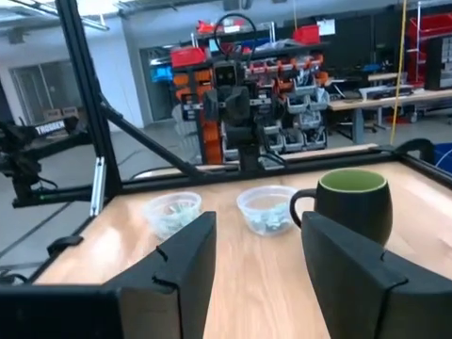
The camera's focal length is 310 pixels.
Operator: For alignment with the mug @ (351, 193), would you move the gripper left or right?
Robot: Right.
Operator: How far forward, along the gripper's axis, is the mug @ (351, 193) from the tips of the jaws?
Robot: About 24.1 cm.
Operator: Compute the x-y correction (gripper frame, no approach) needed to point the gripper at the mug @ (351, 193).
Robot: Right: 13.9 cm, down: 10.0 cm.
